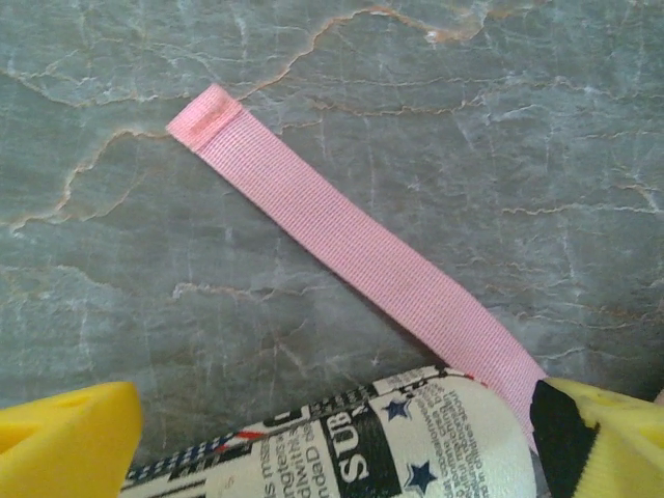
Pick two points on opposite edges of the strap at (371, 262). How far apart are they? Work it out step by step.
Actual size ≈ 2.5 cm
Edge pixels: (352, 285), (395, 236)
Size in the image = √((395 - 352)² + (285 - 236)²) = 65 px
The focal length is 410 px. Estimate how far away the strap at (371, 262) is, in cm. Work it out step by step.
Distance = focal length · actual size / size in the image = 410 · 2.5 / 65 = 15.8 cm
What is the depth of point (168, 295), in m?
0.140
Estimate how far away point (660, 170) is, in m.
0.173
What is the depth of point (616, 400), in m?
0.077
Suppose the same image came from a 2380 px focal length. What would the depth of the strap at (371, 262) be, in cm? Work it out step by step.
Distance = focal length · actual size / size in the image = 2380 · 2.5 / 65 = 91.5 cm
